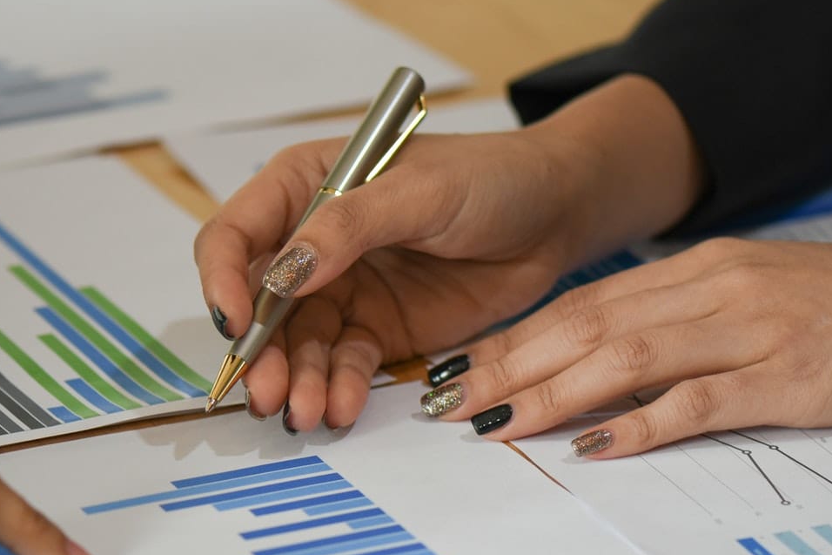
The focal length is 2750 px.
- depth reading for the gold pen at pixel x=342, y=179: 86.8cm
